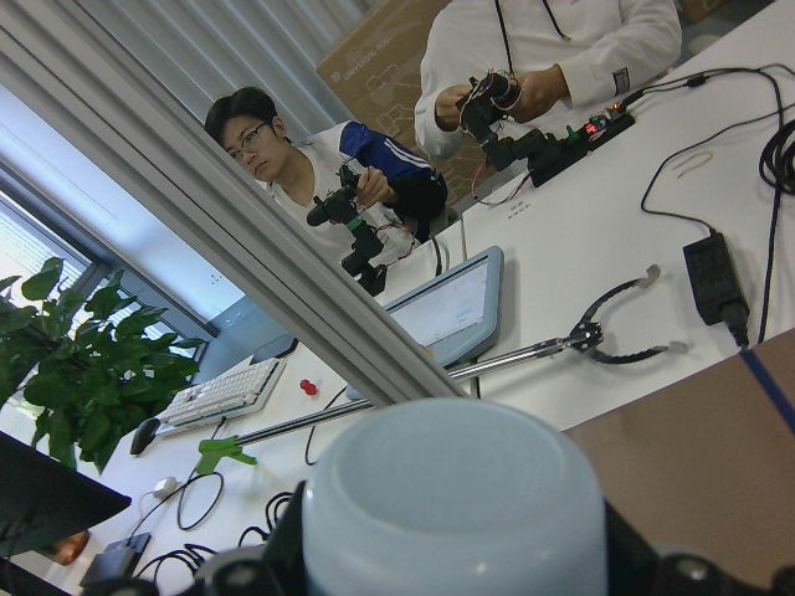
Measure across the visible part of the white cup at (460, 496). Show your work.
Physical size ≈ 5.9 cm
Opposite edges: (304, 496), (601, 496)
Size in pixels = 601 − 304 = 297 px
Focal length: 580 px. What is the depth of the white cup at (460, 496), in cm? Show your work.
Depth = focal length × physical size ÷ size in pixels = 580 × 5.9 ÷ 297 = 11.5 cm
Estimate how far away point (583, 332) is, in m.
0.707
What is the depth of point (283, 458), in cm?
99.6
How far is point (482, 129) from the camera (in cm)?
108.8
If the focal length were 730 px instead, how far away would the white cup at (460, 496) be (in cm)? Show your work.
Depth = focal length × physical size ÷ size in pixels = 730 × 5.9 ÷ 297 = 14.5 cm
